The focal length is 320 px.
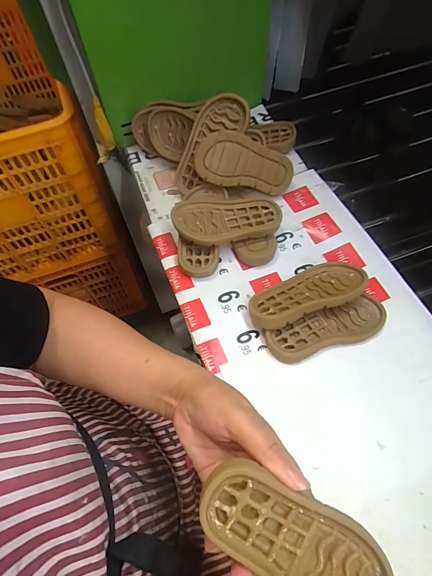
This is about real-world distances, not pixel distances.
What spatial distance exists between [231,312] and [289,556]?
0.245 meters

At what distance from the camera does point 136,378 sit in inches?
11.25

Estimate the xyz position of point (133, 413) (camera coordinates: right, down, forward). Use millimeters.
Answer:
(-115, 175, 437)

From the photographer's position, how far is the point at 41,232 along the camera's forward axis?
0.822 meters

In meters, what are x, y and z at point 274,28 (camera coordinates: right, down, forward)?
(0.087, -0.386, 0.514)

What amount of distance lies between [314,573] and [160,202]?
1.488 feet

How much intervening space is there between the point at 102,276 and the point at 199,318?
73.9 centimetres

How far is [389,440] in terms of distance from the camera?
1.036 feet

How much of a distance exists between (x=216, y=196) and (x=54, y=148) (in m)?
0.402

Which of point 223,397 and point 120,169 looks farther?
point 120,169

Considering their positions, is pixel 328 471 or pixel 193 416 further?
pixel 328 471

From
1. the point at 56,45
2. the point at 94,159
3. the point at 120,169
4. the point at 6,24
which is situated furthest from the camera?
the point at 6,24

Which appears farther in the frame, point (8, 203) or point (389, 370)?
point (8, 203)

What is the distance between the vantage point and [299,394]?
34.5 cm

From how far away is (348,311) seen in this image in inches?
15.20

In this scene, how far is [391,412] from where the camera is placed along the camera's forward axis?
0.329 m

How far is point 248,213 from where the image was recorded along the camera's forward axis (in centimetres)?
43.5

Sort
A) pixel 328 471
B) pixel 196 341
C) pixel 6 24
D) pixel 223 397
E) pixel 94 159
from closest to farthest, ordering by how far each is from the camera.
1. pixel 223 397
2. pixel 328 471
3. pixel 196 341
4. pixel 94 159
5. pixel 6 24

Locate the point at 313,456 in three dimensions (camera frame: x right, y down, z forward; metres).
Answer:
(0.095, 0.165, 0.310)

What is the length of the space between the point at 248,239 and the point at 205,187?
10.5 centimetres

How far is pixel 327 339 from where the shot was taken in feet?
1.171

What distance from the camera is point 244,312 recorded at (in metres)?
0.396

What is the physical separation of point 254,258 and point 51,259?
0.705 m
